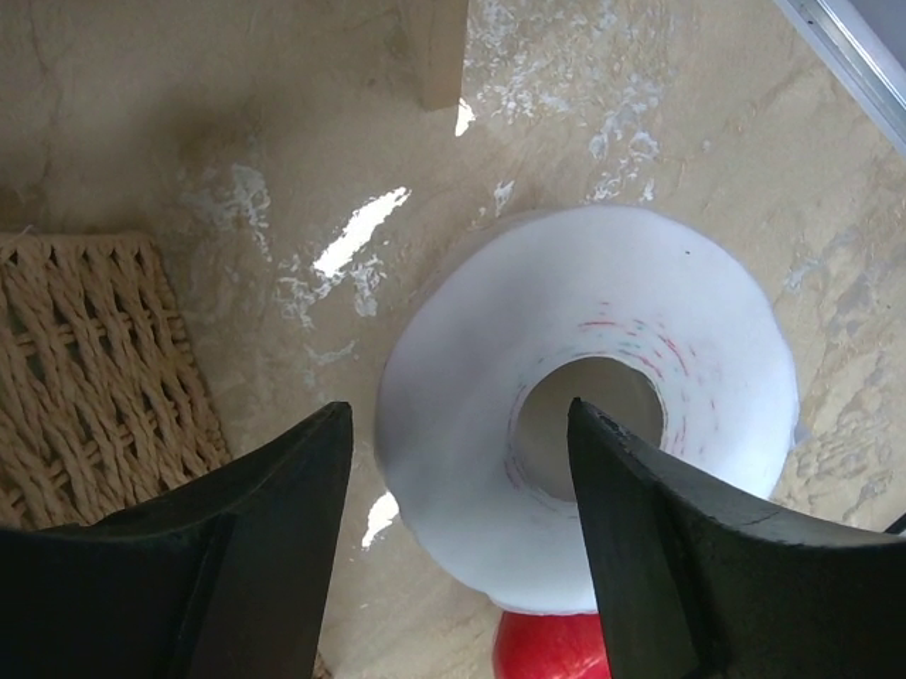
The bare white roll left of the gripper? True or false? false
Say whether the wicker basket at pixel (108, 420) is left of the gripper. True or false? true
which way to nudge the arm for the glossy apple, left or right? right
